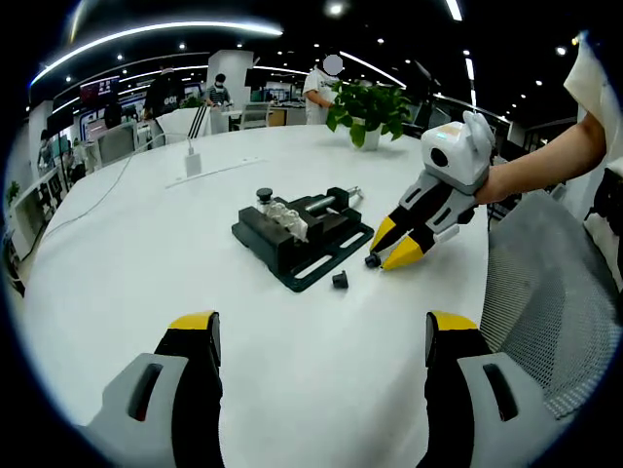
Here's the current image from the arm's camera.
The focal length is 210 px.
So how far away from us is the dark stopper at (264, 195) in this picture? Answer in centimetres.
Looks like 22.7 cm.
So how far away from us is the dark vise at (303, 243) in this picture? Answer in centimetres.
Looks like 21.8 cm.
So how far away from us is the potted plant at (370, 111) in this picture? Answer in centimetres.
Looks like 65.5 cm.
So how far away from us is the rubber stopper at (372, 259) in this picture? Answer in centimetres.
Looks like 23.3 cm.
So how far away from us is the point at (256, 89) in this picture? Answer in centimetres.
Looks like 343.6 cm.
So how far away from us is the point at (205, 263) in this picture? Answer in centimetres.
Looks like 21.3 cm.
